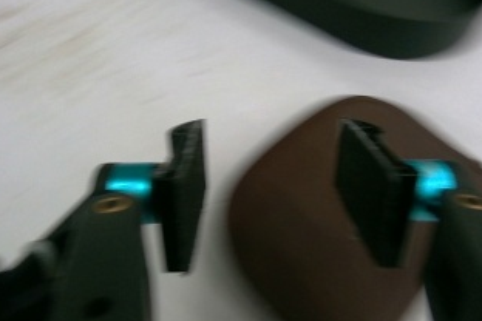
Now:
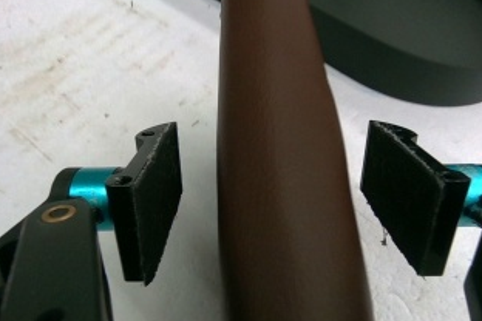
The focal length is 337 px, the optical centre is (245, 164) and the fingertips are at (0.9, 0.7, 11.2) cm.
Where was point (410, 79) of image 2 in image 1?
[385, 36]
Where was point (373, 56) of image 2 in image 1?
[355, 19]
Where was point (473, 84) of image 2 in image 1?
[435, 35]
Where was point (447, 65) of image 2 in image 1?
[413, 20]
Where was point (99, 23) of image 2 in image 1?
[123, 0]
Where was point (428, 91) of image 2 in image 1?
[402, 46]
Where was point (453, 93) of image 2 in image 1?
[420, 46]
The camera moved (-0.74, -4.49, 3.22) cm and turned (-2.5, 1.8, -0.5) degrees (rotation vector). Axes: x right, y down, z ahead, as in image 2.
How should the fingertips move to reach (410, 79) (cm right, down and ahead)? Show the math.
In image 1: (385, 36)
Lens distortion: small
With the camera's turn undone = (385, 36) rotated by (2.5, -1.8, 0.5) degrees = (376, 22)
Shift in y = 22 − 79 = -57 px
Pixels from centre = 22 − 164 = -142 px
Depth = (focal length × move down − pixels from centre × move ahead) ÷ shift = (337 × (-4.49) − (-142) × 3.22) ÷ (-57) = (-1513.13 − (-457.24)) ÷ (-57) = -1055.89 ÷ (-57) = 18.5 cm
Right of the camera = (x − centre x) × depth ÷ focal length = (410 − 245) × 18.5 ÷ 337 = 9.1 cm
Down from the camera = (y − centre y) × depth ÷ focal length = (79 − 164) × 18.5 ÷ 337 = -4.7 cm
Offset = (right, down, depth) − fingertips = (9.1, -4.7, 18.5) − (0.9, 0.7, 11.2) = (8.2, -5.4, 7.3) cm
Between the fingers? no
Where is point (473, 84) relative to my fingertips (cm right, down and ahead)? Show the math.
In image 1: (435, 35)
Lens distortion: small
With the camera's turn undone = (435, 35) rotated by (2.5, -1.8, 0.5) degrees = (426, 22)
Shift in y = 22 − 84 = -62 px
Pixels from centre = 22 − 164 = -142 px
Depth = (focal length × move down − pixels from centre × move ahead) ÷ shift = (337 × (-4.49) − (-142) × 3.22) ÷ (-62) = (-1513.13 − (-457.24)) ÷ (-62) = -1055.89 ÷ (-62) = 17.0 cm
Right of the camera ≈ 11.7 cm
Down from the camera ≈ -4.1 cm
Offset = (right, down, depth) − fingertips = (11.7, -4.1, 17.0) − (0.9, 0.7, 11.2) = (10.8, -4.8, 5.8) cm
Between the fingers? no
